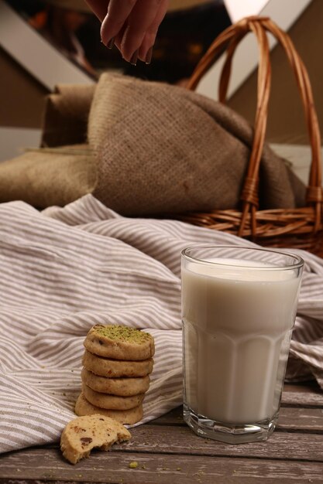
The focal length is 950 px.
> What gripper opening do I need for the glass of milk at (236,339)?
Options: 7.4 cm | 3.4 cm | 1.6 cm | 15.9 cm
7.4 cm
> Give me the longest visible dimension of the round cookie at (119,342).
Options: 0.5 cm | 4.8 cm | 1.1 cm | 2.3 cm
4.8 cm
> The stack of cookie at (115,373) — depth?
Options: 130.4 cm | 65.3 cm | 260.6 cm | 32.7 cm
65.3 cm
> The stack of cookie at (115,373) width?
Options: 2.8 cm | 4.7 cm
4.7 cm
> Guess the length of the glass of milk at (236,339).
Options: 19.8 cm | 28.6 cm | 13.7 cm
13.7 cm
